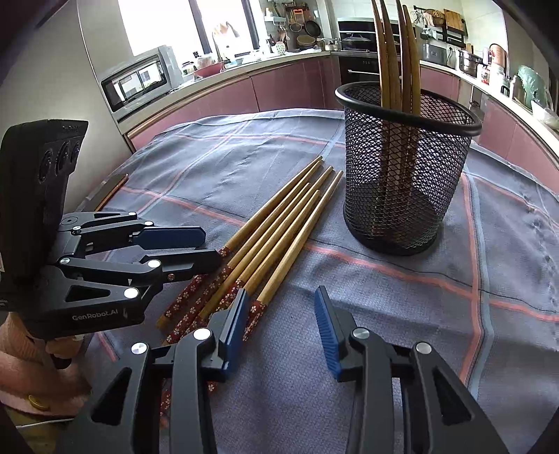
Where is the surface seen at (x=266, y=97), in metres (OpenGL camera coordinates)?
(-0.084, 0.858, -1.065)

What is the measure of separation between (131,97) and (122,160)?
0.408 metres

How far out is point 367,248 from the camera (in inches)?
5.68

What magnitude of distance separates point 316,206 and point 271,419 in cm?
15.6

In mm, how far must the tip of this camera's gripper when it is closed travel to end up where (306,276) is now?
23

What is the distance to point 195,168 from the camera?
0.264 m

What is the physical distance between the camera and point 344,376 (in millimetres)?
65

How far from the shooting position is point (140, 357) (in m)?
0.058

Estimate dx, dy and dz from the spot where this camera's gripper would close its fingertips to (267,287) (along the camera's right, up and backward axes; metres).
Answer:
(-0.010, 0.007, -0.005)

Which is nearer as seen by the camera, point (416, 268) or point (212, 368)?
point (212, 368)

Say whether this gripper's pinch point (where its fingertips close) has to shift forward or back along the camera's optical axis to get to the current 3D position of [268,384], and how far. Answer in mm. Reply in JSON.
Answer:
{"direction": "back", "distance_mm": 30}

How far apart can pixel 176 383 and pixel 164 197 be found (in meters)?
0.238

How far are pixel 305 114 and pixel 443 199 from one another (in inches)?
10.72

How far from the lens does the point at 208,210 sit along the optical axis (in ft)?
0.662

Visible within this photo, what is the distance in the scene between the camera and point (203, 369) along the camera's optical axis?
0.210 ft

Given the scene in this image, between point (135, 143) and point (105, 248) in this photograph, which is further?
point (135, 143)

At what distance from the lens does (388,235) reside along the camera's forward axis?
129 mm

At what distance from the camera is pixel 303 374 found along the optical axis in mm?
100

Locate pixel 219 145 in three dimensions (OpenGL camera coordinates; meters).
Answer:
(-0.093, 0.148, -0.297)

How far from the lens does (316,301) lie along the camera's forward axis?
11.7 centimetres

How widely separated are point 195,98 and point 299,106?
1.012 metres

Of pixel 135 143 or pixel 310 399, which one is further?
pixel 135 143

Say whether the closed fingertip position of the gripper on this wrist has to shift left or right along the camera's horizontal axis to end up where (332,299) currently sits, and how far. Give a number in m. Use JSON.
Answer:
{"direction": "right", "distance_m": 0.030}

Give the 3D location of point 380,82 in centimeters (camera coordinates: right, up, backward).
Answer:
(7.0, 11.2, -10.7)

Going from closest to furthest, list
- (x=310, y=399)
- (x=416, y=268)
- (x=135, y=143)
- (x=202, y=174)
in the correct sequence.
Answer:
(x=310, y=399) → (x=416, y=268) → (x=202, y=174) → (x=135, y=143)

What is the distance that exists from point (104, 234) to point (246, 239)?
0.116 meters

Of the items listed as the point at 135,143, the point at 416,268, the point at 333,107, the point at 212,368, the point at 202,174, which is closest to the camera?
the point at 212,368
